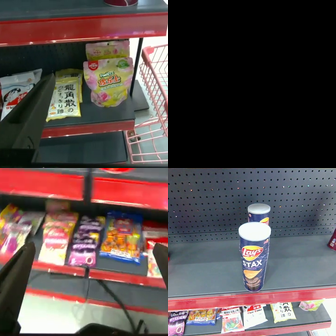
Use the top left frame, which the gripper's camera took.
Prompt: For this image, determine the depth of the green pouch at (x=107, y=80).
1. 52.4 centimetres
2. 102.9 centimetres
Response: 1

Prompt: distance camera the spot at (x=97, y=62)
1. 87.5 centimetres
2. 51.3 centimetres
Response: 2

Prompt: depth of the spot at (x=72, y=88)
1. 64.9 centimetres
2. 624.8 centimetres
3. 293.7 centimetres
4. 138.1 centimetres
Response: 1

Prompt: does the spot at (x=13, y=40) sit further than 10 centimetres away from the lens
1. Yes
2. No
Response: 1

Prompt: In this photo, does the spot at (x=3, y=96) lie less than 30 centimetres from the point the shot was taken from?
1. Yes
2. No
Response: 2

